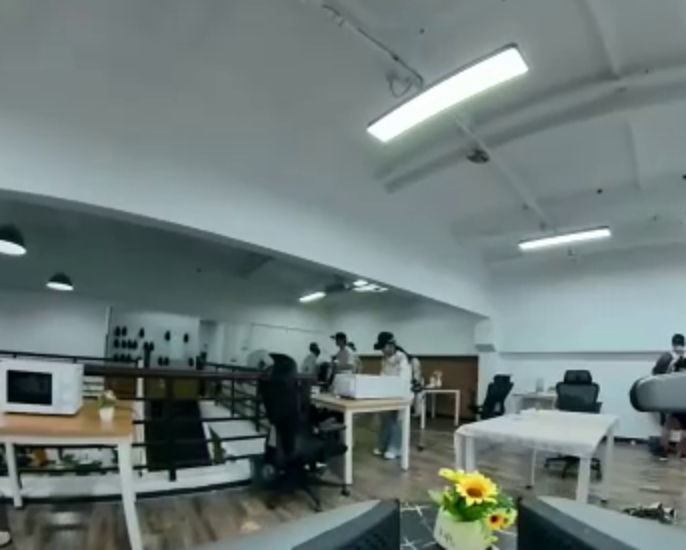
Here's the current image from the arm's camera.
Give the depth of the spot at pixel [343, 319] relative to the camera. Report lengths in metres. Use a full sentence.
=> Along the camera's viewing axis, the spot at pixel [343, 319] is 6.56 m out.
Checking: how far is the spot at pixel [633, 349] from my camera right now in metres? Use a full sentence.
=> The distance from the camera to the spot at pixel [633, 349] is 3.15 m.
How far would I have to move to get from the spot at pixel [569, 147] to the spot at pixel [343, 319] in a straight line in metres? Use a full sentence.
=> Between the spot at pixel [569, 147] and the spot at pixel [343, 319], the distance is 5.13 m.
